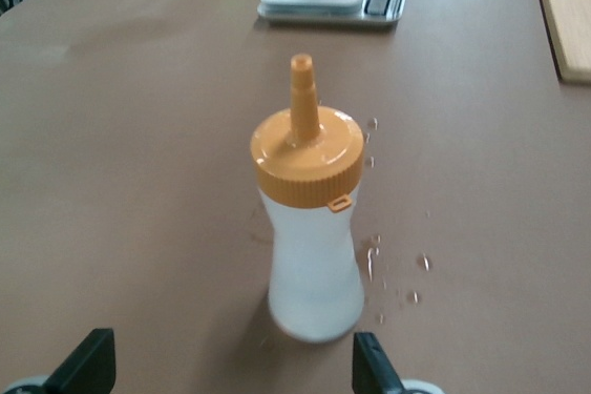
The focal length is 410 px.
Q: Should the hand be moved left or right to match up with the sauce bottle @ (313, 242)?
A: Should be right.
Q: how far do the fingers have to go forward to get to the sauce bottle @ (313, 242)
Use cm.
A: Approx. 4.2 cm.
